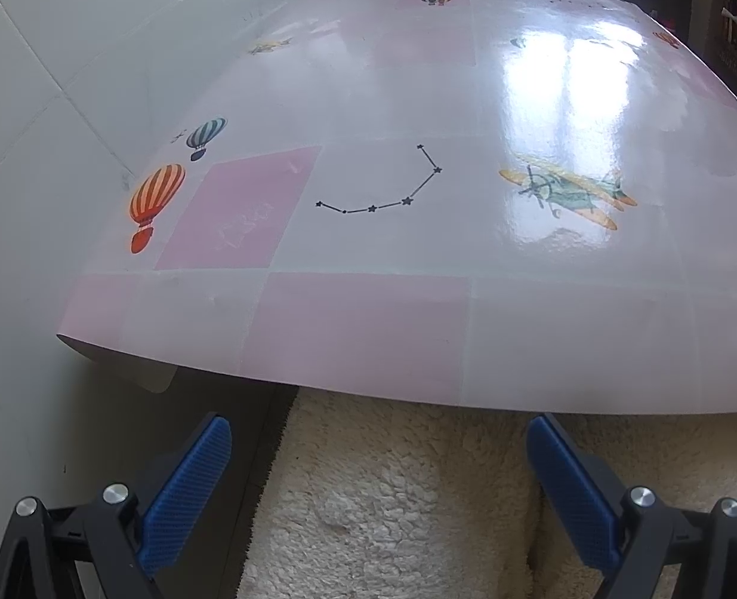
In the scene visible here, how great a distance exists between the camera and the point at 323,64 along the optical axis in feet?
1.02

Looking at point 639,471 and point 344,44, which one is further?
point 344,44

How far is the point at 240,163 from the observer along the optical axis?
0.25 metres

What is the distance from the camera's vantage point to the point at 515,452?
15.4cm

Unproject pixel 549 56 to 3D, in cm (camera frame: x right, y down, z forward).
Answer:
(15.3, -21.2, 23.9)

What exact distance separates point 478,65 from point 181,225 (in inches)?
10.16

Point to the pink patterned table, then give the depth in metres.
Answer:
(374, 322), 0.153 metres

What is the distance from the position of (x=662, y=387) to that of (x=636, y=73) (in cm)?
27.5

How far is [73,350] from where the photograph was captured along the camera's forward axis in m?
0.29

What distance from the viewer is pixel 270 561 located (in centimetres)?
14.4

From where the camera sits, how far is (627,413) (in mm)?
106

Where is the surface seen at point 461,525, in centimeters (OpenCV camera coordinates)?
(4.1, 10.0, 13.9)

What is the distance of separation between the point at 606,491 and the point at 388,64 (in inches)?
13.16

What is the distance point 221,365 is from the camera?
16.2cm

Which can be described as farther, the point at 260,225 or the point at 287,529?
the point at 260,225

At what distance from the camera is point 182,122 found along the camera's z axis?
13.21 inches

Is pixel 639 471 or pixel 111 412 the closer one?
pixel 639 471

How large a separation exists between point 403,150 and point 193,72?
0.38 meters
